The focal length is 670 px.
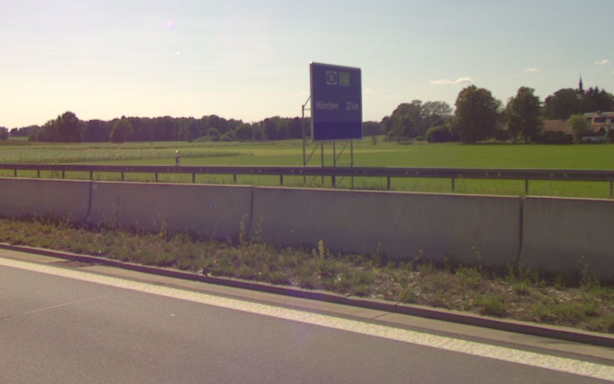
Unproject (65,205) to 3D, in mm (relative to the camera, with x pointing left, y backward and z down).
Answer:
(4282, -11426, 250)

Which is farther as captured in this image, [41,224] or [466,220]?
[41,224]

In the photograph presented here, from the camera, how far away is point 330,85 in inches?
953

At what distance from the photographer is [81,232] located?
10460 millimetres

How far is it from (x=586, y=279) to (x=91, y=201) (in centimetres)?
751

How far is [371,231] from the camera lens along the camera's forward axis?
832cm

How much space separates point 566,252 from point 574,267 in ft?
0.60

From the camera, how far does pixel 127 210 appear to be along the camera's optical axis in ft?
34.7

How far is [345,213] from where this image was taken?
335 inches

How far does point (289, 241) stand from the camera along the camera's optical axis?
881 centimetres

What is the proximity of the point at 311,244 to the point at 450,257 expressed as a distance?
1.74 m

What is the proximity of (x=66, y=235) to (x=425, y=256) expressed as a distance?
19.2ft

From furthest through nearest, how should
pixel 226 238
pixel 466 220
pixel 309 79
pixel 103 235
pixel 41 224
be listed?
1. pixel 309 79
2. pixel 41 224
3. pixel 103 235
4. pixel 226 238
5. pixel 466 220

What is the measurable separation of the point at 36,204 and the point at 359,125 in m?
16.2

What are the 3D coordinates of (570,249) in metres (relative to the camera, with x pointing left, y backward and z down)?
(-2.55, -7.17, 0.53)

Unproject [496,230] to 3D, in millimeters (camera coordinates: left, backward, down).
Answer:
(-1968, -7568, 376)

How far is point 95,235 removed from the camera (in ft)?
33.8

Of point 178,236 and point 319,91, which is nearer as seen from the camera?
point 178,236

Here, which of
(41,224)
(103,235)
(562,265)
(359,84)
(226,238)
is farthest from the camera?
(359,84)

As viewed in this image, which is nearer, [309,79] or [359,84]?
[309,79]

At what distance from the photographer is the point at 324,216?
866 cm

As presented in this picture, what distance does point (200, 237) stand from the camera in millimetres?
9475

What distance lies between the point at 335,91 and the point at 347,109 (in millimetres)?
1090
